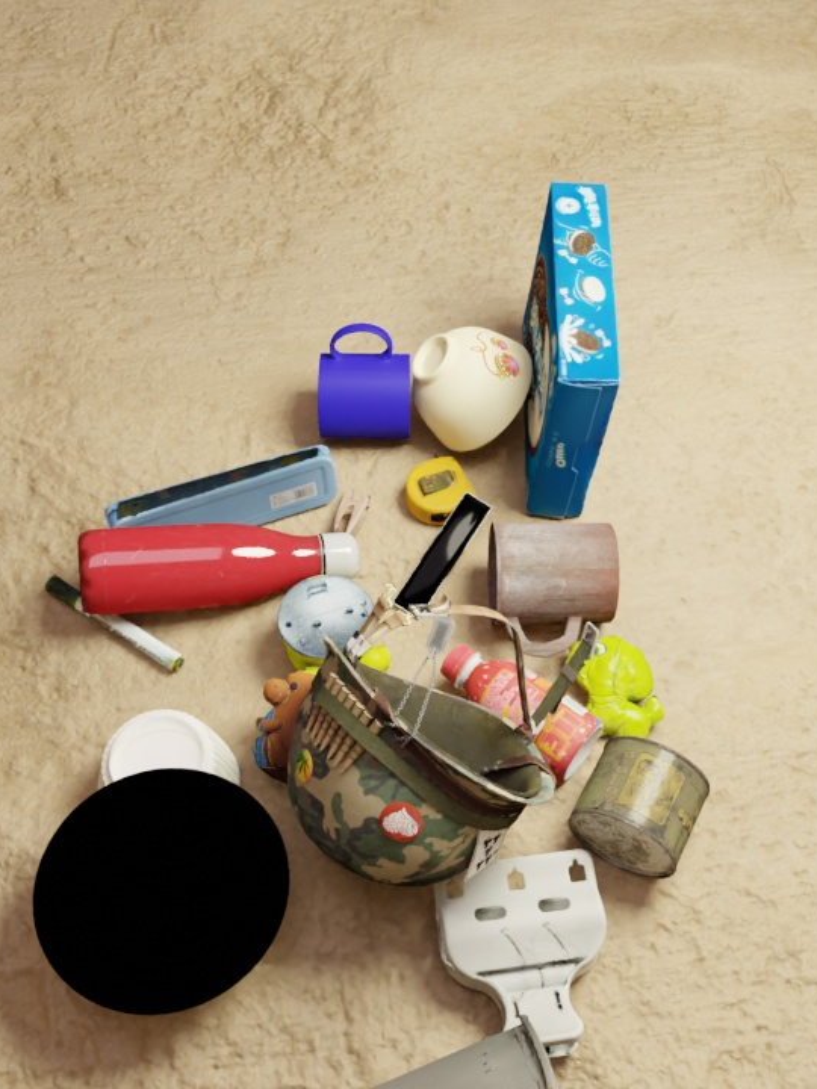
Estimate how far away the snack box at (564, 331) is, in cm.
125.7
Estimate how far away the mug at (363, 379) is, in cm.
129.0
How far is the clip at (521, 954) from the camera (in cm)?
103.7
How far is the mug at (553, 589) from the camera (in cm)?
118.5
